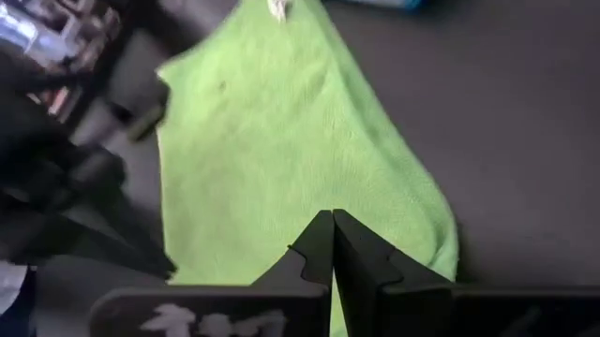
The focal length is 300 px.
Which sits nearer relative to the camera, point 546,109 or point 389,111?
point 546,109

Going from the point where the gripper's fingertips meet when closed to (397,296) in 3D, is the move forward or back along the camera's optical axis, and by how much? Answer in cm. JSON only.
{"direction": "back", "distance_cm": 5.8}

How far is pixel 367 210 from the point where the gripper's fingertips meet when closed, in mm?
68

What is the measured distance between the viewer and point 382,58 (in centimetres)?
20.0

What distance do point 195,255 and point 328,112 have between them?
0.502 ft

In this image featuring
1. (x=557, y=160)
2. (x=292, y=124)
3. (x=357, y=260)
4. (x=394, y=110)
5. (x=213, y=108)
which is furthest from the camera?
(x=213, y=108)

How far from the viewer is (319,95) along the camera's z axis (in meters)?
0.221

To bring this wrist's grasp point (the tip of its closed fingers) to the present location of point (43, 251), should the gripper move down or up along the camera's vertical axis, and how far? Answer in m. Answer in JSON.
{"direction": "down", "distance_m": 0.024}

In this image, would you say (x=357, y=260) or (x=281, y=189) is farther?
(x=281, y=189)

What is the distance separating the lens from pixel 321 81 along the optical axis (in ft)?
0.735

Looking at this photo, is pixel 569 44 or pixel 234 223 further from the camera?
pixel 234 223

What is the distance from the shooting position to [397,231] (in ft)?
0.515

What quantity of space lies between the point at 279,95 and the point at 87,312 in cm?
29.7

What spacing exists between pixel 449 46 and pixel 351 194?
0.339 ft

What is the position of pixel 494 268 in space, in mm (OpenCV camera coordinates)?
(85, 43, 133)

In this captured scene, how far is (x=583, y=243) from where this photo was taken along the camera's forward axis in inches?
4.69

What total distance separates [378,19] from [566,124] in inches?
5.21

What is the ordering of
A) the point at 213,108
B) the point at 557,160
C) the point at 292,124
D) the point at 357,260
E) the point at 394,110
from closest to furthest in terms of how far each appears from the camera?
the point at 357,260, the point at 557,160, the point at 394,110, the point at 292,124, the point at 213,108

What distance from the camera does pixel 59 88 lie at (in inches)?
18.79

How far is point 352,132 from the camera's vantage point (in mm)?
195

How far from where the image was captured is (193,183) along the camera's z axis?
0.276m

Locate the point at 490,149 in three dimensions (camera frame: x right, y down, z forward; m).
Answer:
(0.093, -0.010, 0.148)

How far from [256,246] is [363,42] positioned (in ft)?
0.528

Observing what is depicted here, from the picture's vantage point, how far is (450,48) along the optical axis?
175 mm

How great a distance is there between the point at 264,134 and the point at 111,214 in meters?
0.119

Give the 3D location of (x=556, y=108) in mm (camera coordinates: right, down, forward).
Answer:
(117, -29, 138)

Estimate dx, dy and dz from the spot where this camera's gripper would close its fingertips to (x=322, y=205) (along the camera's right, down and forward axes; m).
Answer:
(0.003, 0.003, 0.080)
